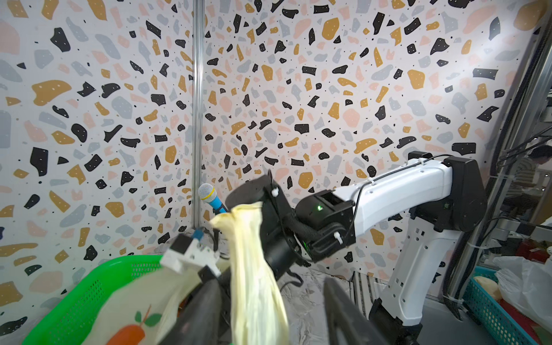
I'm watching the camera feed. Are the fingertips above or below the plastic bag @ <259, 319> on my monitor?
above
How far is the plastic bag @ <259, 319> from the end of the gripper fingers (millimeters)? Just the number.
14
